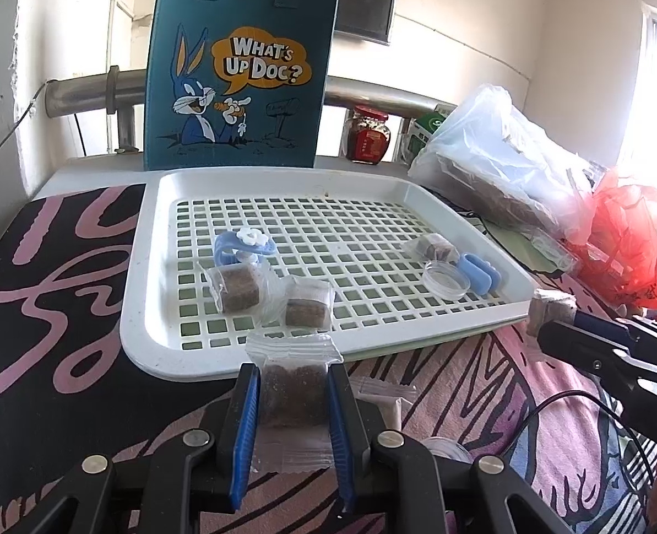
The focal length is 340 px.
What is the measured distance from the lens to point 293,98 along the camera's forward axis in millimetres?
445

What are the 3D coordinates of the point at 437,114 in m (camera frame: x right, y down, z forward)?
(0.220, -0.300, 0.597)

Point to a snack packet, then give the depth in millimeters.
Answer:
(293,391), 113 millimeters

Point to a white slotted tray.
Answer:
[156, 347]

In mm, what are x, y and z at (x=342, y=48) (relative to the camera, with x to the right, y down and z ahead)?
(100, -1103, 1460)

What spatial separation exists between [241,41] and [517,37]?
2.416m

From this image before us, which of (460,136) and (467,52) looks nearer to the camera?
(460,136)

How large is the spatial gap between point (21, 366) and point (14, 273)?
0.351ft

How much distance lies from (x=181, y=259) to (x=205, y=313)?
0.062 meters

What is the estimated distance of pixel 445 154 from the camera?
1.638 feet

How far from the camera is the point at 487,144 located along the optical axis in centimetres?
46.9

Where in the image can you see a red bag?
(629,242)

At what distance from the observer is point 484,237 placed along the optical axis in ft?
1.049

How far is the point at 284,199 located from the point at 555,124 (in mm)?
2406

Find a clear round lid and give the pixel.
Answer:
[445, 278]

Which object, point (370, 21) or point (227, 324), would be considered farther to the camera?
point (370, 21)

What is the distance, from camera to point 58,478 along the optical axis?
0.092 m

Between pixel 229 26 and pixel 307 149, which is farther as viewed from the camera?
pixel 307 149

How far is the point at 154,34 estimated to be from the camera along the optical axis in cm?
30.8

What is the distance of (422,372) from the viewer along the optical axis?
7.97 inches

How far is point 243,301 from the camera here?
0.186 metres
